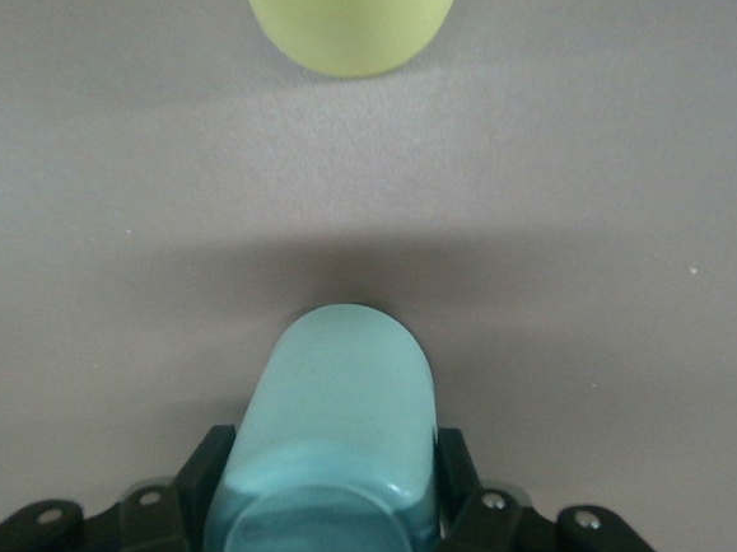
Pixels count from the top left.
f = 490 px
please estimate depth for pixel (x=392, y=309) -> Roughly 19.2 cm.
please estimate depth for pixel (x=722, y=239) -> Roughly 18.3 cm.
please estimate depth for pixel (x=701, y=307) -> Roughly 18.7 cm.
please estimate depth for pixel (x=672, y=101) -> Roughly 17.5 cm.
